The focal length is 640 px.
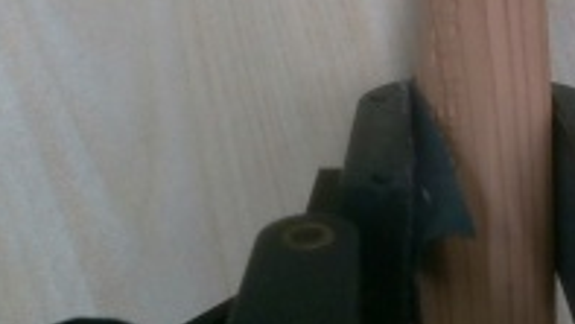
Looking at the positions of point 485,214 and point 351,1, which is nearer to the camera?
point 485,214

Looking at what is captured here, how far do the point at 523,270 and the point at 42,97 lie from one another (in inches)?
3.49

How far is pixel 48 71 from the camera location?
4.83 inches

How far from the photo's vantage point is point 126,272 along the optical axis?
120mm

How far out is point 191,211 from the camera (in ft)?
0.389

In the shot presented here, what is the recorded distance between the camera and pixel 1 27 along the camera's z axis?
0.407 ft

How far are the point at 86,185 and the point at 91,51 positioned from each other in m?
0.024

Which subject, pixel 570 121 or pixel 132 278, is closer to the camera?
pixel 570 121

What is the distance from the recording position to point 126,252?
0.395 ft

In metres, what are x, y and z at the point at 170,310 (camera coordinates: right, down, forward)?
(-0.019, 0.025, 0.119)

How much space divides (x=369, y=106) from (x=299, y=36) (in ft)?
0.103

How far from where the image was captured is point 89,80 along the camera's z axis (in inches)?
4.78

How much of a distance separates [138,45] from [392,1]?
0.046 m

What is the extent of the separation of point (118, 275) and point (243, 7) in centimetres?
5.2

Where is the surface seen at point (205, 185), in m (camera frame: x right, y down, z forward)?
(-0.014, 0.004, 0.118)

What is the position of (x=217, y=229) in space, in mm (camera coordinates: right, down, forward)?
(-12, 11, 118)

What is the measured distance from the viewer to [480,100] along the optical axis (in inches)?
3.18

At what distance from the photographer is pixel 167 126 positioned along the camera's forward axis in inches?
4.69

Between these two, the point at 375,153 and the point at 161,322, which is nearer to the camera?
the point at 375,153

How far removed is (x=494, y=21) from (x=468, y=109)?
12 millimetres

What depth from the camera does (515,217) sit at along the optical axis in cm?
8.0
